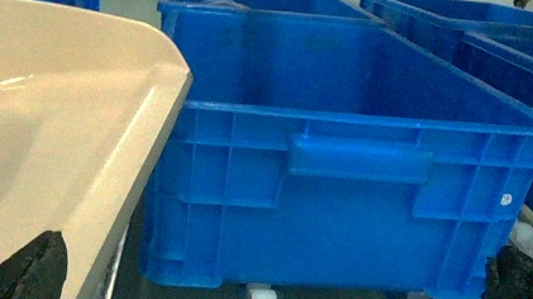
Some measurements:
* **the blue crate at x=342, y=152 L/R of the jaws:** Right
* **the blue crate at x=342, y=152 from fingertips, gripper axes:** Right by 3.2 inches, then down by 4.5 inches, then forward by 9.4 inches
